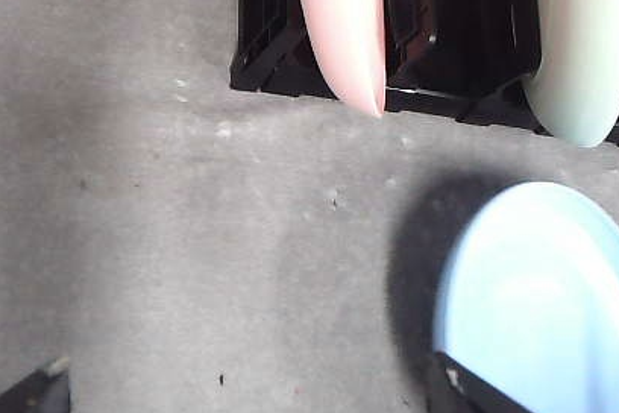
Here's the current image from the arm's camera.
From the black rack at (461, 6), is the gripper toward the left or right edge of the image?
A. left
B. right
A
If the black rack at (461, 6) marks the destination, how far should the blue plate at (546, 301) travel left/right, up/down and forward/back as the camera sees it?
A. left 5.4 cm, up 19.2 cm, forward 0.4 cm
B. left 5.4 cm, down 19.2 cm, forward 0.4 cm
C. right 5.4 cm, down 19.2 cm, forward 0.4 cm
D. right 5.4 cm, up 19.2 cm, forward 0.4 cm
A
